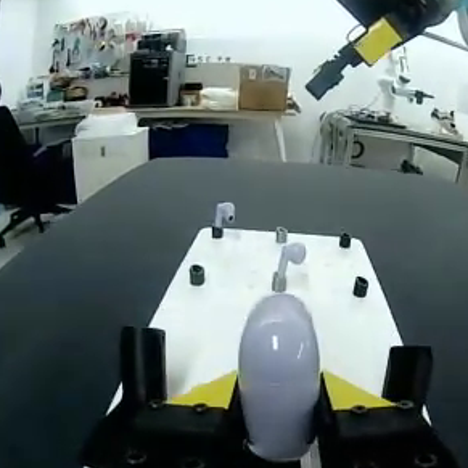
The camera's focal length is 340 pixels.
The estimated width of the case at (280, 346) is 2.4 cm.
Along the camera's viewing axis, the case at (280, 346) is 9.4 cm out.
